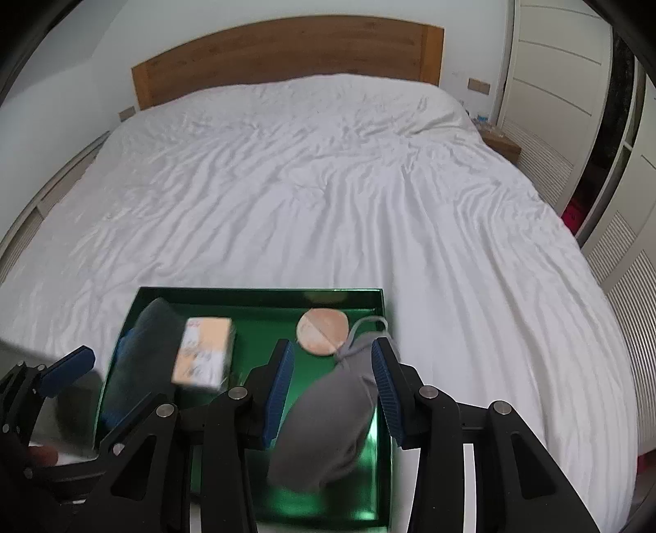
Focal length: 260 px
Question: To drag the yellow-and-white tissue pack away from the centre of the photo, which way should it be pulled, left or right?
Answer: Left.

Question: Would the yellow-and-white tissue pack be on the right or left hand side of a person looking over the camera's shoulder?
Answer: Left.

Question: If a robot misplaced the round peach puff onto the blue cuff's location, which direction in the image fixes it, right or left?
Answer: Right.

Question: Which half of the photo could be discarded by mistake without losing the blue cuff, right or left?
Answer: Right.

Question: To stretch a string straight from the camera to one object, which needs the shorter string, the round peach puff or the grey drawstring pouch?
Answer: The grey drawstring pouch.

